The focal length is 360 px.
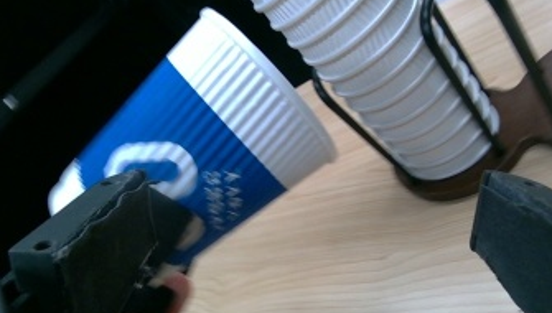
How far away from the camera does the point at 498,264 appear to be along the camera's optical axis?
0.273ft

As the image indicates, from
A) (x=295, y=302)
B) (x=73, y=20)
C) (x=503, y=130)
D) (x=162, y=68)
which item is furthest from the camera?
(x=73, y=20)

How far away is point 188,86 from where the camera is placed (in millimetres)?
120

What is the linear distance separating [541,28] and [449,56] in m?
0.150

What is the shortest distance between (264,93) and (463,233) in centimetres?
19.8

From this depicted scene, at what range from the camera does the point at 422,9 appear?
205mm

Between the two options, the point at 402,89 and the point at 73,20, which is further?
the point at 73,20

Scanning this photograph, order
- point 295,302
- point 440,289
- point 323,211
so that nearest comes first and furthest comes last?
point 440,289
point 295,302
point 323,211

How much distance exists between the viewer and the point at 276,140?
12.2 centimetres

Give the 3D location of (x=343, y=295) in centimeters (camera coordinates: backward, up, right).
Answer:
(-28.4, -11.2, 5.4)

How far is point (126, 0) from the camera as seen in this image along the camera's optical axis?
1.249 m

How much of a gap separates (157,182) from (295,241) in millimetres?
269

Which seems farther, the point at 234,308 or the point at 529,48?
the point at 234,308

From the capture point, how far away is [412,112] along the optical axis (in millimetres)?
232

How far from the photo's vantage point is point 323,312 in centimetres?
28.7

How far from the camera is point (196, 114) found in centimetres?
11.8

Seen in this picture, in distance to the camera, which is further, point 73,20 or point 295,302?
point 73,20

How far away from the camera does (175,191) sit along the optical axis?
12.1 centimetres

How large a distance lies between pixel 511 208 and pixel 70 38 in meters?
1.314

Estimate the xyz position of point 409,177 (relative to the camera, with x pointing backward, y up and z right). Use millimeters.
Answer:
(-286, -17, 107)

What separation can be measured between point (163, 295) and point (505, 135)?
24.9cm

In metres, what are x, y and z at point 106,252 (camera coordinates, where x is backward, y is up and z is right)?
(-0.072, -0.019, -0.034)

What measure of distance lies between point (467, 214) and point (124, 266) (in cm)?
24.0
